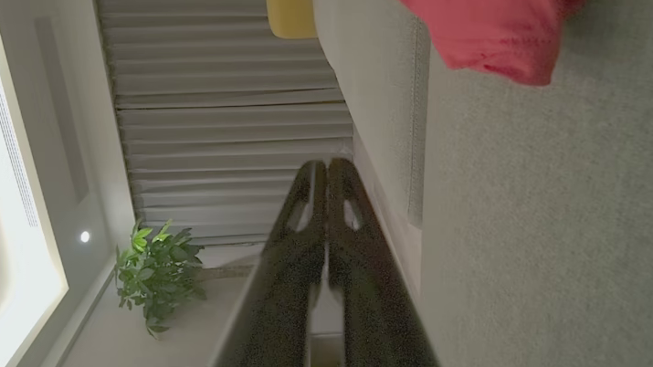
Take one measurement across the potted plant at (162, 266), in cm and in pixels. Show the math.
Actual span ≈ 66.5 cm
Endpoints: (120, 302), (191, 243)
Apparent span = √((191 − 120)² + (302 − 243)²) = 92 px
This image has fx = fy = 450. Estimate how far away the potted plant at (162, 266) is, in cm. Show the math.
Distance = focal length × actual span / apparent span = 450 × 66.5 / 92 = 325.3 cm
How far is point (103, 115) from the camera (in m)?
3.724
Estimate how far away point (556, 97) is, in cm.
18.6
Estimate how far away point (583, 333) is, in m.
0.175
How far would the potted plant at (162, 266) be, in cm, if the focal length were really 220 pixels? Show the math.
Distance = focal length × actual span / apparent span = 220 × 66.5 / 92 = 159.0 cm
